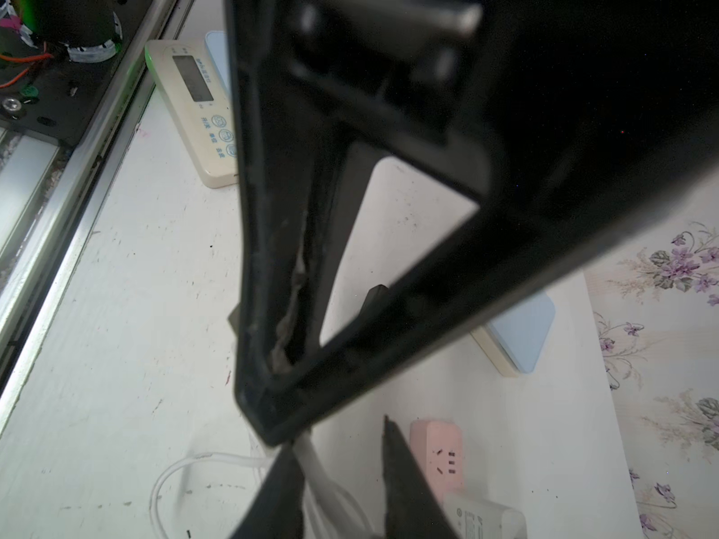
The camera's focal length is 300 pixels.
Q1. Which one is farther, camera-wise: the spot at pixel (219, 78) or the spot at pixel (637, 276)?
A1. Comparing the spot at pixel (637, 276) and the spot at pixel (219, 78), the more distant object is the spot at pixel (637, 276).

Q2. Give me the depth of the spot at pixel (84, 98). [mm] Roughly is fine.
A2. From where the picture was taken, the spot at pixel (84, 98) is about 223 millimetres away.

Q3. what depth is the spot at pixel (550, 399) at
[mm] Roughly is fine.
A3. Seen from the camera, the spot at pixel (550, 399) lies at a depth of 426 millimetres.

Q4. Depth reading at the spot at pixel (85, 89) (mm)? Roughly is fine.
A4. Measured from the camera, the spot at pixel (85, 89) is 225 millimetres away.

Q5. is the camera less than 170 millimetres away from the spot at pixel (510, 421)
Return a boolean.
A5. False

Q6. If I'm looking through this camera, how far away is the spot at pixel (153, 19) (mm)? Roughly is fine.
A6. The distance from the camera to the spot at pixel (153, 19) is 284 millimetres.

